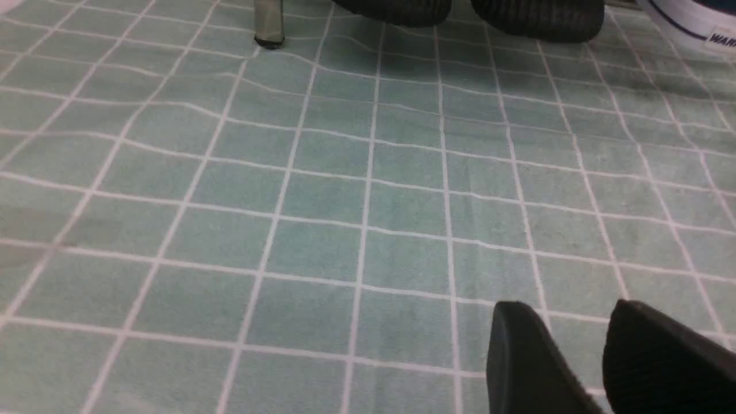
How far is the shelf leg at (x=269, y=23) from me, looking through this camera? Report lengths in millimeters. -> 348 millimeters
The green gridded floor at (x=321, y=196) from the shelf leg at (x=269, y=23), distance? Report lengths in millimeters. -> 146 millimeters
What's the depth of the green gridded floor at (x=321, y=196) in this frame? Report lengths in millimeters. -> 273 millimeters
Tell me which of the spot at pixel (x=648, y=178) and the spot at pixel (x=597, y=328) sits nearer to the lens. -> The spot at pixel (x=597, y=328)
